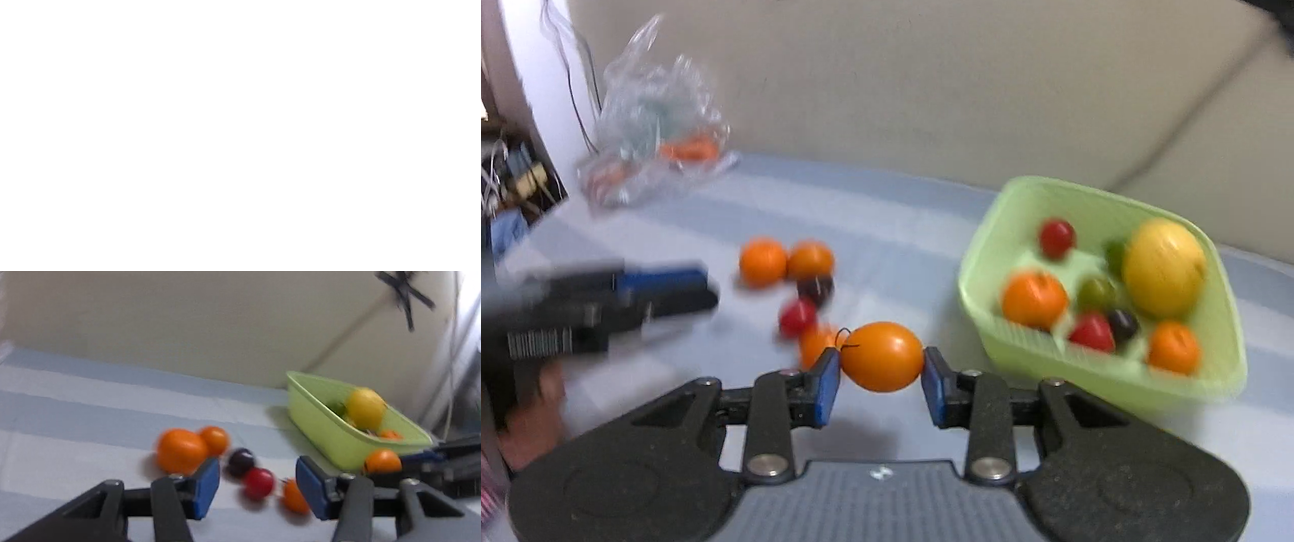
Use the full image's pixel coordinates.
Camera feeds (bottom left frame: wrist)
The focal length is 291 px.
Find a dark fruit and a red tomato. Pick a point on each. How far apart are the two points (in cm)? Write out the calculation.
Dark fruit: at (240, 461), depth ≈ 23.3 cm
Red tomato: at (258, 483), depth ≈ 21.2 cm
Offset across the image ≈ 1.9 cm
Depth offset = 23.3 − 21.2 = 2.1 cm
Distance = √(offset across the image² + depth offset²) = √(1.9² + 2.1²) = 2.8 cm
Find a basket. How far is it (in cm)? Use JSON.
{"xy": [337, 436], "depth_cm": 29.3}
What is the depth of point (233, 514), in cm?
19.8
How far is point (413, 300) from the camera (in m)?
0.55
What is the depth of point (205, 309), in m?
0.38
